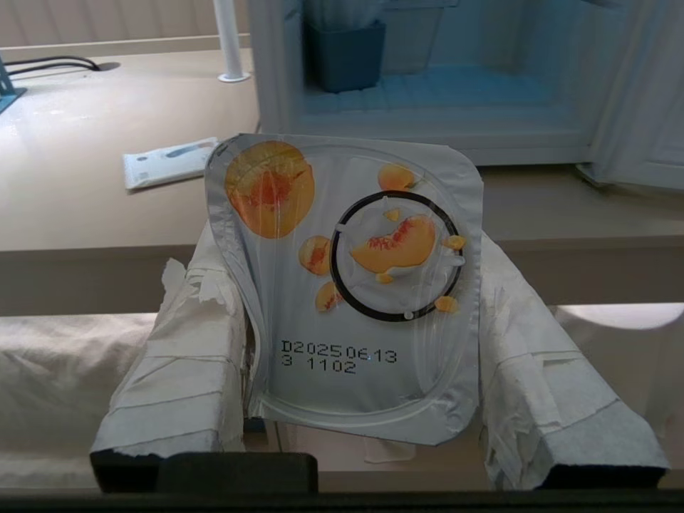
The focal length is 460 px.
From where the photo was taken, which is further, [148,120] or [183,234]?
[148,120]

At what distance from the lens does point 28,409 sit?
0.759 meters

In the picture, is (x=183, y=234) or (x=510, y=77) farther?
(x=510, y=77)

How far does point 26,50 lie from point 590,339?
118.8 centimetres

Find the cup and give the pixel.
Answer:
(350, 284)

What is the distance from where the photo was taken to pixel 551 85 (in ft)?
1.865

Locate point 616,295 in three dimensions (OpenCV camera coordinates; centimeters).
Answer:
(29.0, 4.1, 51.7)

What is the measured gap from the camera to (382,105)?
22.17 inches

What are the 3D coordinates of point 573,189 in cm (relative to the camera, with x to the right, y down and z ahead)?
(24.5, -7.1, 51.7)

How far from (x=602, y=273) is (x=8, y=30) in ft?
3.777

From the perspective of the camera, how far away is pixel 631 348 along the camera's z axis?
27.88 inches

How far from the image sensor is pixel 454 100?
56.8cm

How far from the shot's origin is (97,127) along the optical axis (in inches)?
26.32

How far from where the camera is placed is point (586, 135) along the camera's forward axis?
0.511 m

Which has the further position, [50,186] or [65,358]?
[65,358]

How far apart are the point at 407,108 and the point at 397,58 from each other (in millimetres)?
139

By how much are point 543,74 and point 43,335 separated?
2.782ft

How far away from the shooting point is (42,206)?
500 mm
